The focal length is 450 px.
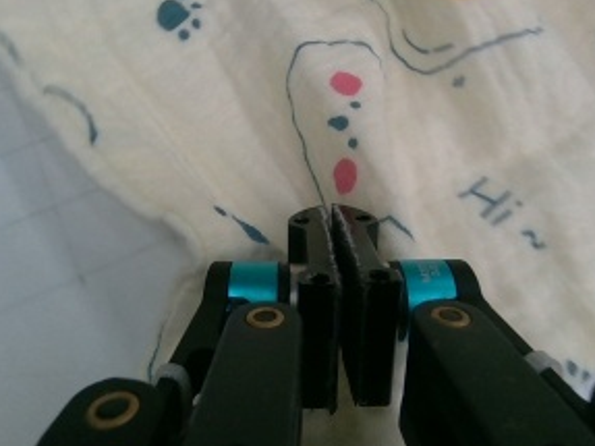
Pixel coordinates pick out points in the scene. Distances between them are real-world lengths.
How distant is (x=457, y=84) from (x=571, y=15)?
47mm

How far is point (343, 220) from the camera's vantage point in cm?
9.5

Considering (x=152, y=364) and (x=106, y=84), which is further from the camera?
(x=106, y=84)

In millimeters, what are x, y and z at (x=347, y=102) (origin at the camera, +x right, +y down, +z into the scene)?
(12, -30, 113)

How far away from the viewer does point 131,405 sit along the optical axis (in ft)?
0.182

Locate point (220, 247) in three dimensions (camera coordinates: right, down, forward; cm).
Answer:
(-1.7, 0.5, 9.7)

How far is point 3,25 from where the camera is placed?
0.128 metres

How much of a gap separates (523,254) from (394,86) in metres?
0.060

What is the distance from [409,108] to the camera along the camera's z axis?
0.133 metres

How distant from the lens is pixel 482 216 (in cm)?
12.3

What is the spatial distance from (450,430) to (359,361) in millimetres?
23

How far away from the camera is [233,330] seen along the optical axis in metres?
0.065

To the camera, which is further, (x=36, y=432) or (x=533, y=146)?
(x=533, y=146)

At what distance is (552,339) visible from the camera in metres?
0.113

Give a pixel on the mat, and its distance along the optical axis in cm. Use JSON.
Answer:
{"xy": [330, 196], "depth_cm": 10.4}

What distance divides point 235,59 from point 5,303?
8.9 centimetres

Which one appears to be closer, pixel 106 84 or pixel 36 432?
pixel 36 432

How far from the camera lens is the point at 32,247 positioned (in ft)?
0.352
